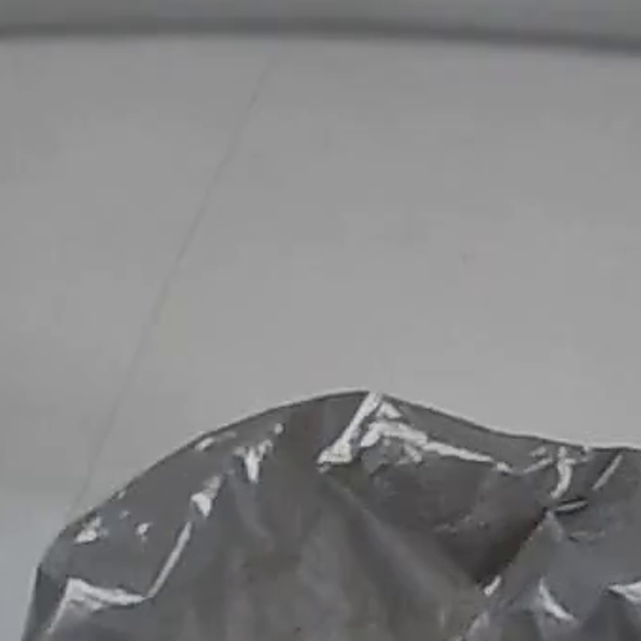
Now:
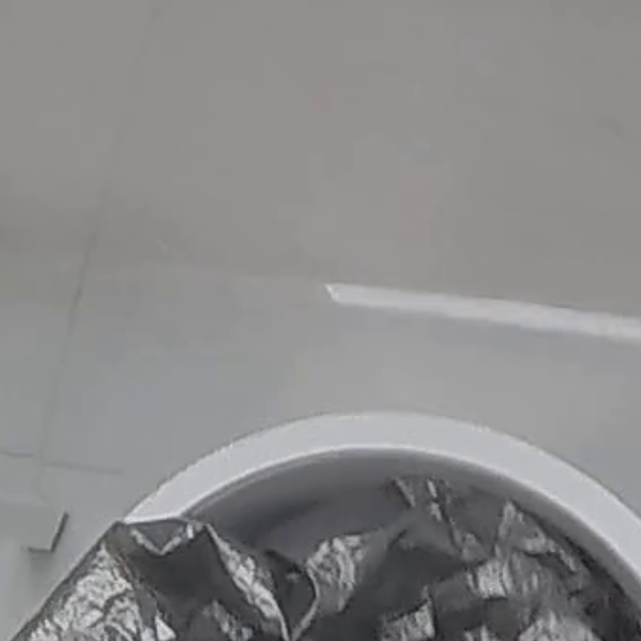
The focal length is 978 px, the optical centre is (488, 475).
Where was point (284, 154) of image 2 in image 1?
[357, 350]
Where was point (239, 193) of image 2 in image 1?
[297, 392]
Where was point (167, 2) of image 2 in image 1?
[227, 179]
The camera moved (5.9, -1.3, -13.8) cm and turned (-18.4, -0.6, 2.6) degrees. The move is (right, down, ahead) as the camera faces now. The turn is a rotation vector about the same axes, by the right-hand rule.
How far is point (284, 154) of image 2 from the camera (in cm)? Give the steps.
Match in image 1: (357, 350)
Lens distortion: too large to triangulate
Depth by eye ≈ 59.2 cm
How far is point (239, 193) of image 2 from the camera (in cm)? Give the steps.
Match in image 1: (297, 392)
Lens distortion: too large to triangulate
Depth by eye ≈ 59.1 cm
